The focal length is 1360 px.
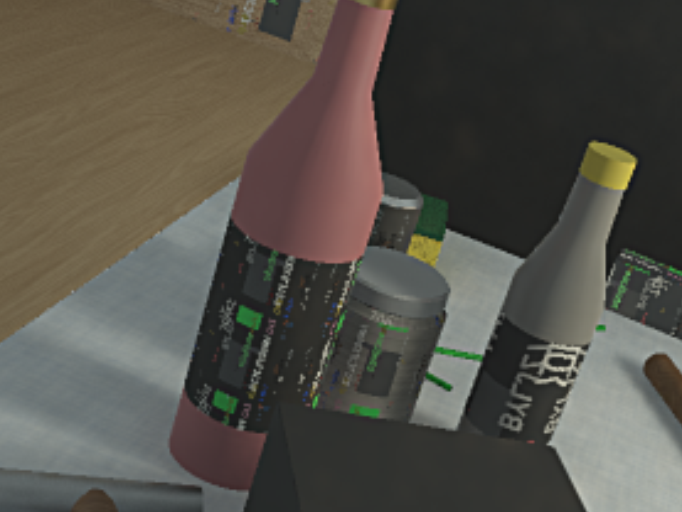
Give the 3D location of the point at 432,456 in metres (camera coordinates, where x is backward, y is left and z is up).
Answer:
(-0.694, -0.047, -0.103)

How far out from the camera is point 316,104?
2.358 feet

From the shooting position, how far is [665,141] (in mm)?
1432

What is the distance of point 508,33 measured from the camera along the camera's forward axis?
56.97 inches

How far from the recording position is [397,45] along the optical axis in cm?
148.6

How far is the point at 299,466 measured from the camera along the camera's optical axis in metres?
0.651

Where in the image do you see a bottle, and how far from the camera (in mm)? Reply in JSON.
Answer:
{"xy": [550, 311], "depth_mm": 806}

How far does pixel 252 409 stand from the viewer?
766mm

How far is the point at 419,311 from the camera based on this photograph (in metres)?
0.849

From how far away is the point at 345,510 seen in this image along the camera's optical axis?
24.69 inches
